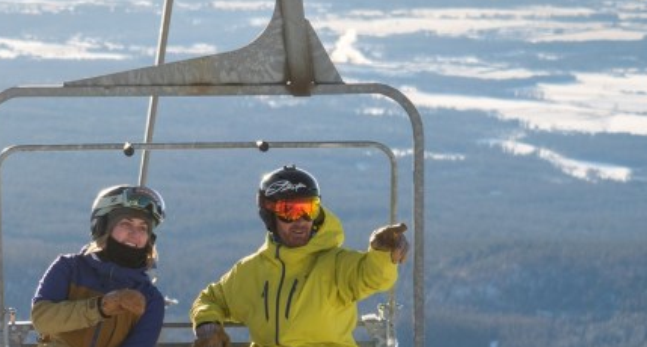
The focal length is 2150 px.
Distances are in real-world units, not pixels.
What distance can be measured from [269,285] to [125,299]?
598 mm

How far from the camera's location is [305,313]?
28.2 feet

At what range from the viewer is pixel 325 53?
26.8ft

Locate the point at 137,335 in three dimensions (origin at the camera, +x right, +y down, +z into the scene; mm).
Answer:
(-744, 651, 8621)

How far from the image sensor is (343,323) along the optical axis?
28.5 feet

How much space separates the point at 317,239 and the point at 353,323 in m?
0.37

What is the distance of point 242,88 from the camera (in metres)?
7.90

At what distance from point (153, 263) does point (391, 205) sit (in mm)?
1360

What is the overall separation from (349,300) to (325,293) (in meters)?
0.11

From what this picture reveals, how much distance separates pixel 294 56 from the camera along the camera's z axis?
8.16 metres

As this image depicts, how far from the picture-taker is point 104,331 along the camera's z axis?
8.67m

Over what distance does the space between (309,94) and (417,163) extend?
1.55 feet

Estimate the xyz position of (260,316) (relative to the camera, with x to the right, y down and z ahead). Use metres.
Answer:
(-0.25, 0.57, 8.69)

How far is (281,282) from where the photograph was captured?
8.65m

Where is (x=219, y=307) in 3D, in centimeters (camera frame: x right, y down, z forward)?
(-43, 55, 885)

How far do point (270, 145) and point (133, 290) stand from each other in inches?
31.5

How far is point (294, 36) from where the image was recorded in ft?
26.8

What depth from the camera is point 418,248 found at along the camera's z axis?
317 inches
